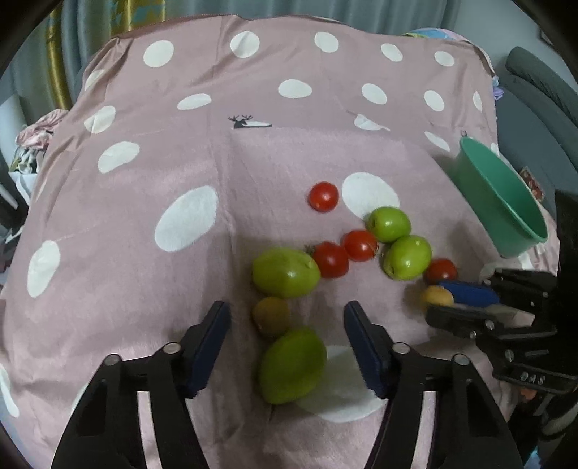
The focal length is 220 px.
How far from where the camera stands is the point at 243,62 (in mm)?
351

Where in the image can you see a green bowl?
[505, 202]

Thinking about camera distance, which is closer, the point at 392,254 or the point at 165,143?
the point at 392,254

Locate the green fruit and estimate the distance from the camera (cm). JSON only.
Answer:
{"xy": [292, 366], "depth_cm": 10.8}

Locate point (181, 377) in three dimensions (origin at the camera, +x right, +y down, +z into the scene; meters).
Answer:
(-0.037, 0.047, 0.062)

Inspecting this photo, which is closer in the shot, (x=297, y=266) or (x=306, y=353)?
(x=306, y=353)

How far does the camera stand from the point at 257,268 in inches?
5.68

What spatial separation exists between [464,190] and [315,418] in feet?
0.970

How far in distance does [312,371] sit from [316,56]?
1.893 feet

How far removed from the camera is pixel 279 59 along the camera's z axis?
364 millimetres

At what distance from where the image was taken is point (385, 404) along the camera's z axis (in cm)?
9.5

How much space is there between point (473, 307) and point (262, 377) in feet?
0.475

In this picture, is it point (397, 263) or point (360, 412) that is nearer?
point (360, 412)

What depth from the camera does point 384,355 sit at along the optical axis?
0.070 meters

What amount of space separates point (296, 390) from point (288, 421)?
19 mm

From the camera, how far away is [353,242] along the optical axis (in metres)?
0.173

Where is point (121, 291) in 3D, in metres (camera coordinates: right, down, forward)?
(-0.131, 0.036, 0.138)

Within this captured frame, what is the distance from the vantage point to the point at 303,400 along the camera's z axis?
104 mm

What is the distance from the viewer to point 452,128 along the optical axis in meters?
0.411
